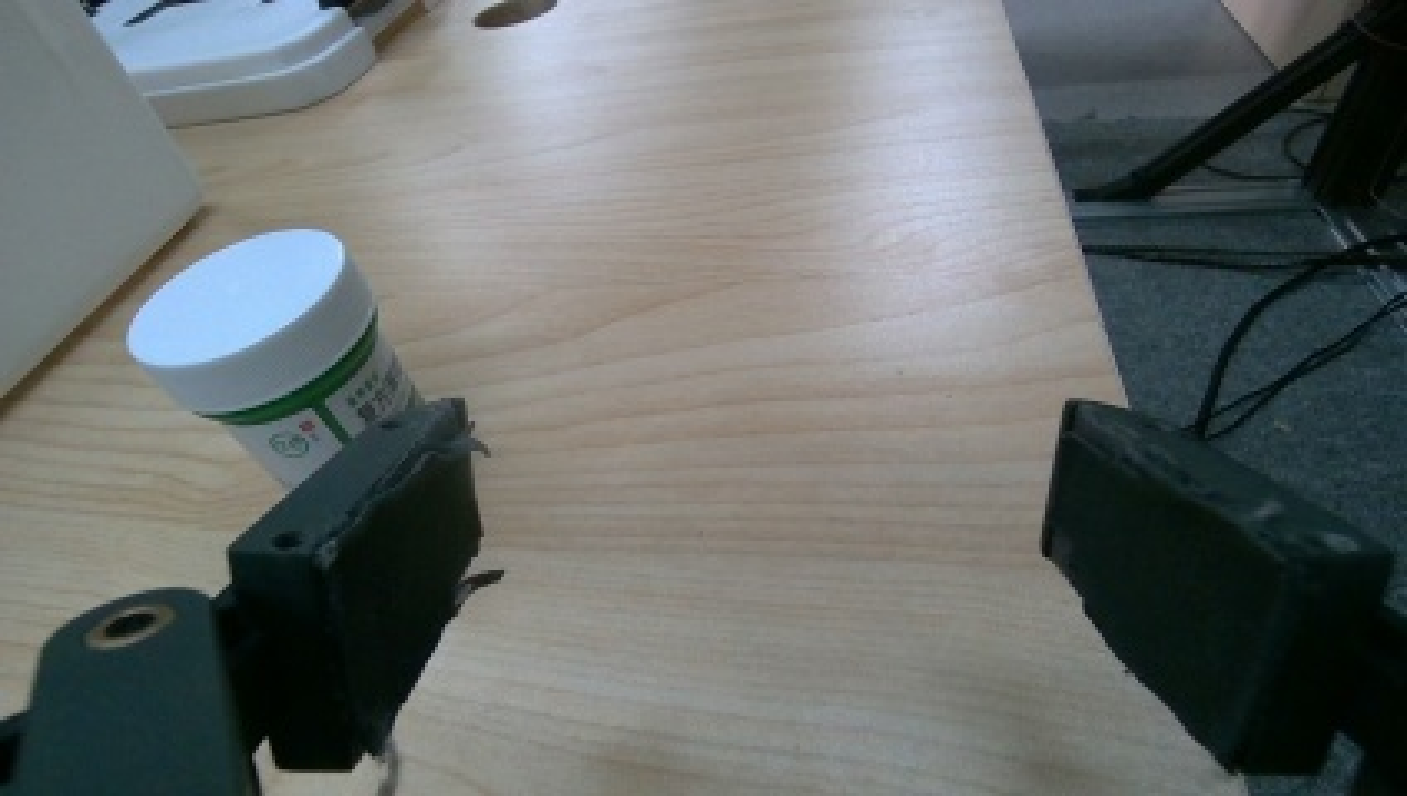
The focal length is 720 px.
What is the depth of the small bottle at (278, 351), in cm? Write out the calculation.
Actual size ≈ 3.7 cm
Edges: (191, 410), (369, 290)
Apparent size = √((369 - 191)² + (410 - 290)²) = 215 px
Distance = focal length × actual size / apparent size = 720 × 3.7 / 215 = 12.4 cm
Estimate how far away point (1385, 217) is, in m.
0.964
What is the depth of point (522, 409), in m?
0.175
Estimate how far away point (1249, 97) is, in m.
0.973
